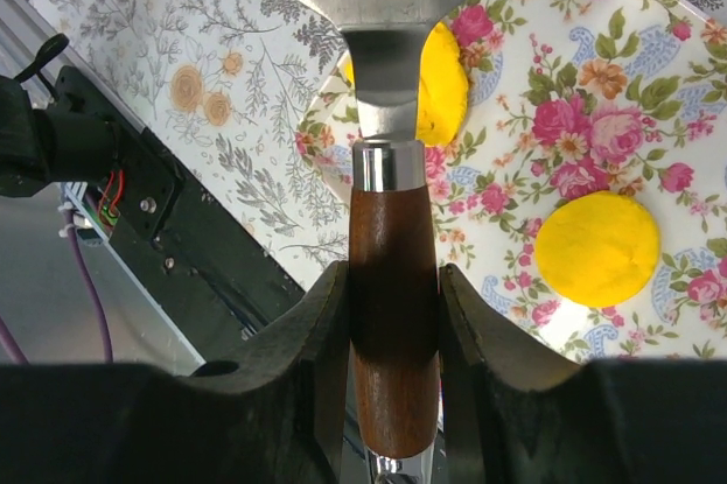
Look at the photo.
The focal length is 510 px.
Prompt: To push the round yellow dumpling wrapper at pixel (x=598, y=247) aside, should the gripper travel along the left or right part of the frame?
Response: right

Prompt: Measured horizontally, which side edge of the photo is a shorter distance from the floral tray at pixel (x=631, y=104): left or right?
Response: right

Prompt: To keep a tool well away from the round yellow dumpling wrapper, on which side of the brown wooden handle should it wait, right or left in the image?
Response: left

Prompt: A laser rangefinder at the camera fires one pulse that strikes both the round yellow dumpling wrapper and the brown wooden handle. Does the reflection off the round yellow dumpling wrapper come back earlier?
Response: no

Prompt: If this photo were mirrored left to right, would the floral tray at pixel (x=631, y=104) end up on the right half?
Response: no

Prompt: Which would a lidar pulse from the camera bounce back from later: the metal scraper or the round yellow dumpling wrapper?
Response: the round yellow dumpling wrapper

